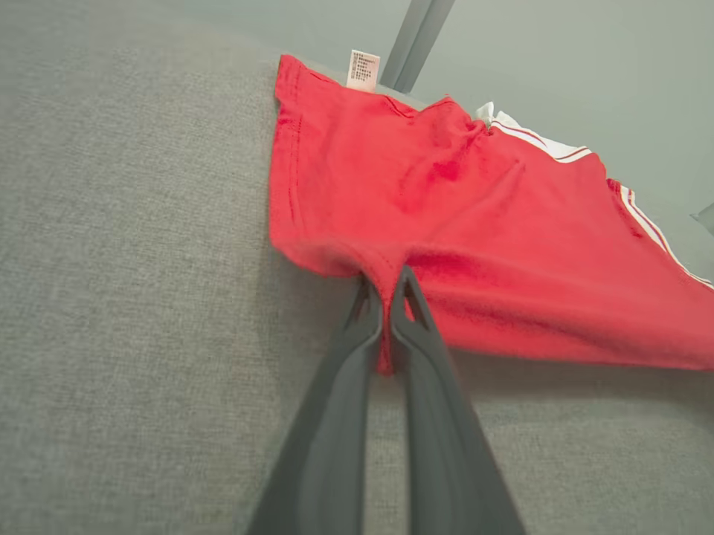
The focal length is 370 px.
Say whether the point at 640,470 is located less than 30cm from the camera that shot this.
yes
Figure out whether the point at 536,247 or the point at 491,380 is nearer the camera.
point at 491,380
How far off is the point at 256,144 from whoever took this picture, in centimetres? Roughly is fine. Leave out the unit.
24
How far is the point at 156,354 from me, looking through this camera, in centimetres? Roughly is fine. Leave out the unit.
15
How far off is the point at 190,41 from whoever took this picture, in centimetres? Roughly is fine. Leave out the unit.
30
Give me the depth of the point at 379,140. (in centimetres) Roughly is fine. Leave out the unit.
28
